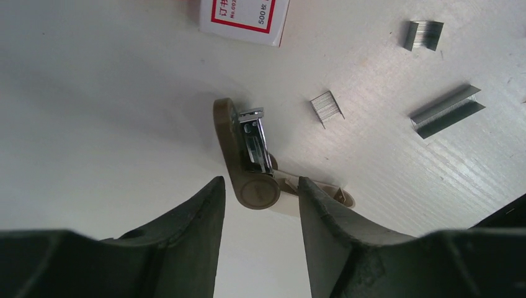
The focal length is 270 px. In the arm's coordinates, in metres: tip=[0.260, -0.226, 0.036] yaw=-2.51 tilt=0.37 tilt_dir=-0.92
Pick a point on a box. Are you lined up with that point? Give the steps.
Box: pixel (245, 20)
Where the gripper would land: (261, 182)
Offset right in the image ≈ -0.007 m
Offset up in the image ≈ 0.081 m
Image right, in the arm's axes = (cos(yaw), sin(yaw)) = (cos(-2.51), sin(-2.51)) = (-0.807, -0.590)
Image up, in the arm's axes = (-sin(yaw), cos(yaw)) = (0.590, -0.807)
Move = offset right × image right + offset up × image up = -0.007 × (-0.807, -0.590) + 0.081 × (0.590, -0.807) = (0.053, -0.061) m
Target = tip + move = (0.260, -0.226) + (0.053, -0.061) = (0.313, -0.287) m
Distance to move = √(0.053² + (-0.061)²) = 0.081 m
Lined up (within 0.02 m)? 0.081 ≥ 0.02, so no
